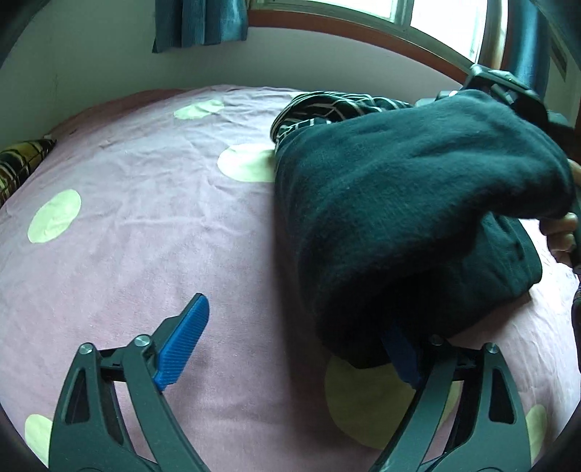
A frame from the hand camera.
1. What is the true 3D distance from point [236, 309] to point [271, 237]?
About 7.0 centimeters
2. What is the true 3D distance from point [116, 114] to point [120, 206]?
About 41.0 centimeters
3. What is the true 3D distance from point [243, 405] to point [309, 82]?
About 78.8 centimeters
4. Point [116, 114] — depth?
About 37.1 centimeters
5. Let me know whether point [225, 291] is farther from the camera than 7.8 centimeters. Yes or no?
Yes
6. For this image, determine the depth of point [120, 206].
About 19.2 centimeters
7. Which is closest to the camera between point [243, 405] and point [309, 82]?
Point [243, 405]
